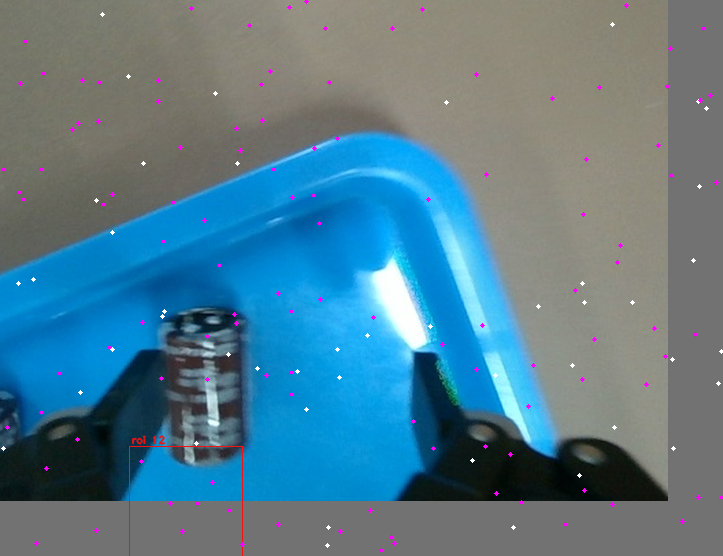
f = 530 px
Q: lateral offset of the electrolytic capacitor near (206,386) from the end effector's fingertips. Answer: Probably 1.0in left.
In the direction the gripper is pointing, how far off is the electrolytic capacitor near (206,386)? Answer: 0.2in more.
